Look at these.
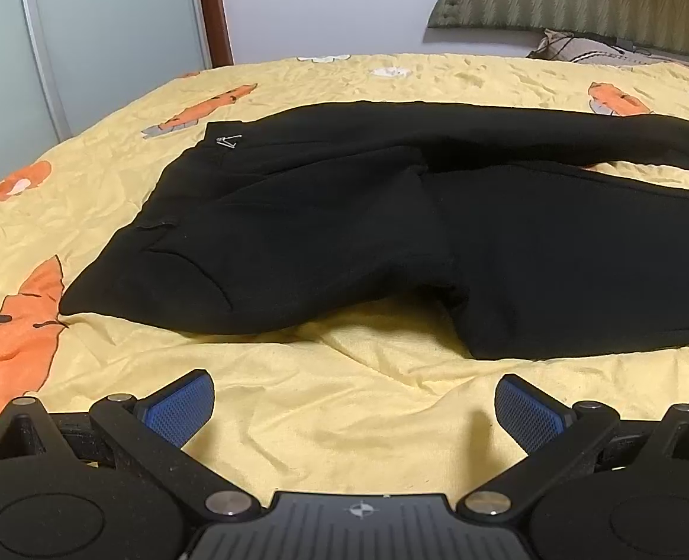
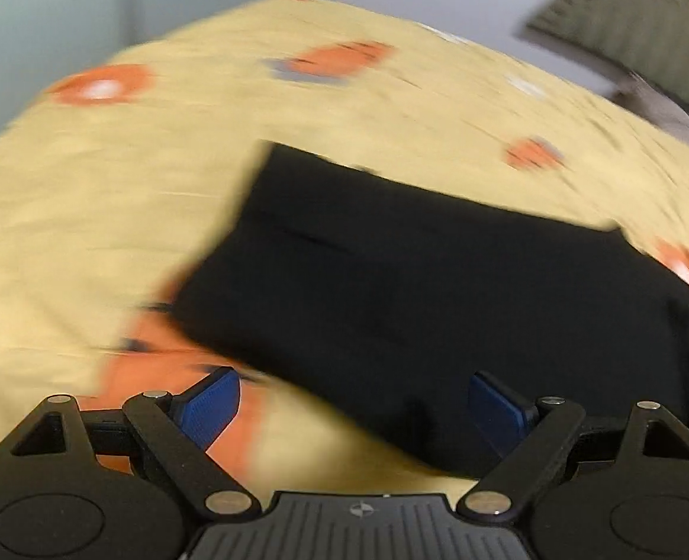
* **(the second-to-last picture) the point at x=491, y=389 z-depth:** 18.1 centimeters.
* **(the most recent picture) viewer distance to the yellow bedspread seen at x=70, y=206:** 24.4 centimeters.
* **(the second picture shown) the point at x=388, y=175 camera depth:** 33.8 centimeters.
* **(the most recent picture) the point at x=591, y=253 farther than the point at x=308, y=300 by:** 6.7 centimeters.
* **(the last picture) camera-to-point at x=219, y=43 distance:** 46.1 centimeters.
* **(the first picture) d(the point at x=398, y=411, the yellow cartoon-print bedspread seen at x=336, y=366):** 3.5 centimeters.
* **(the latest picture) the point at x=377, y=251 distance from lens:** 25.3 centimeters.
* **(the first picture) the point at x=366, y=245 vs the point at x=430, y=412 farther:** The point at x=366, y=245.
